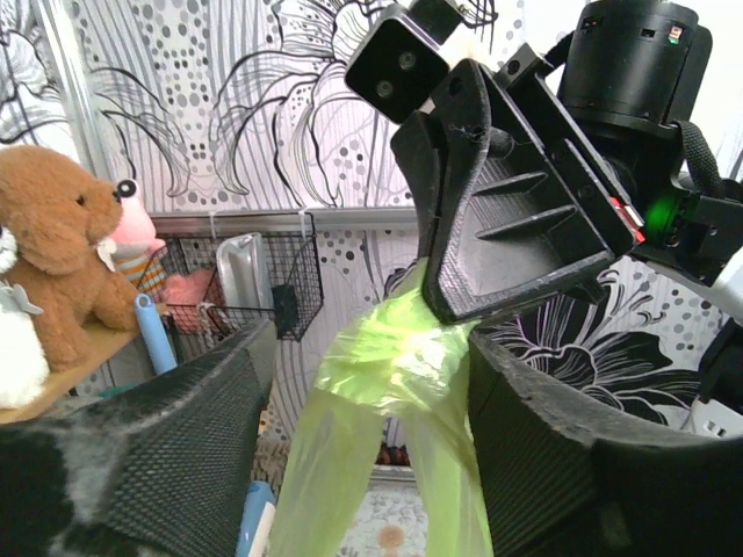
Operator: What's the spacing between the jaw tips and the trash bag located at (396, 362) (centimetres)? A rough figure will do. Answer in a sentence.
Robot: The Euclidean distance from the gripper fingertips to the trash bag is 2 cm.
